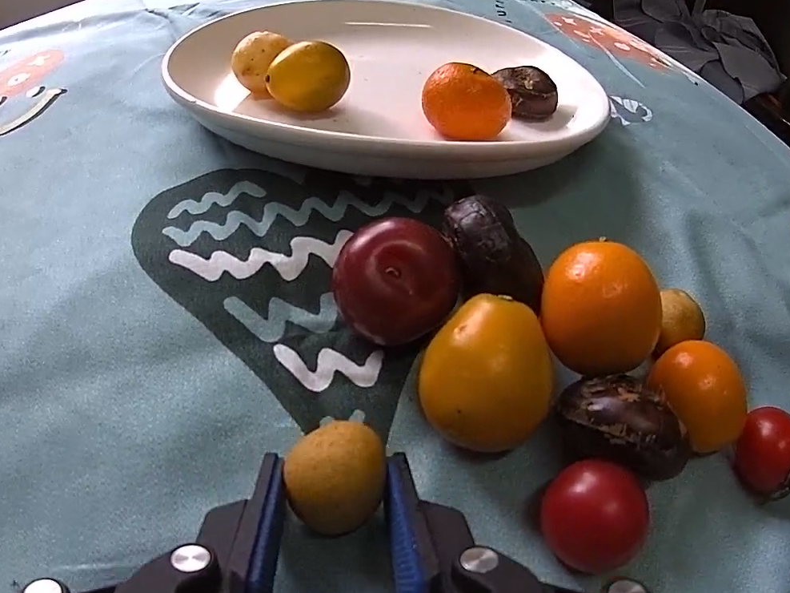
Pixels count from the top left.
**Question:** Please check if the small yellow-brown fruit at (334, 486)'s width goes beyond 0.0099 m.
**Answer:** yep

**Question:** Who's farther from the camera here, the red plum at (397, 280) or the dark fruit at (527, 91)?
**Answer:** the dark fruit

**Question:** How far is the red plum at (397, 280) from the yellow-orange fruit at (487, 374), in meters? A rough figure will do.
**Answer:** 0.04 m

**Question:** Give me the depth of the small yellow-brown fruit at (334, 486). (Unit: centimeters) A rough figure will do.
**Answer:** 11 cm

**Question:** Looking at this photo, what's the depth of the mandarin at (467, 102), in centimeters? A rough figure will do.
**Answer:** 20 cm

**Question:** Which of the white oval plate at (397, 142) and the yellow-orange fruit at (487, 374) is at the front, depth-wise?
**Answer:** the yellow-orange fruit

